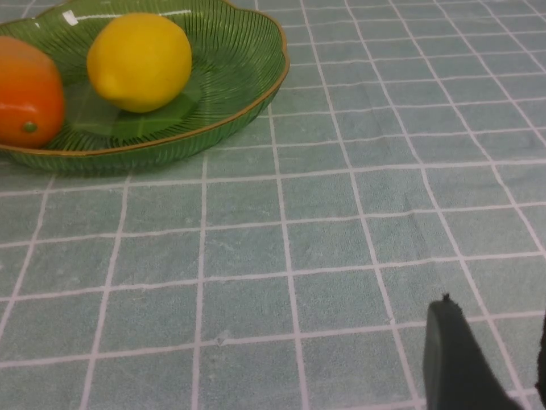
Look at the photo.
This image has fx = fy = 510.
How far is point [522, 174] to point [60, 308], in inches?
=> Just about 11.4 in.
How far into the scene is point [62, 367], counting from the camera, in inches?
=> Depth: 9.6 in.
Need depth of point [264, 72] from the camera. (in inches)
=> 16.8 in.
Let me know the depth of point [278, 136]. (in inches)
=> Its depth is about 14.9 in.
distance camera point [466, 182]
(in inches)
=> It's about 13.0 in away.
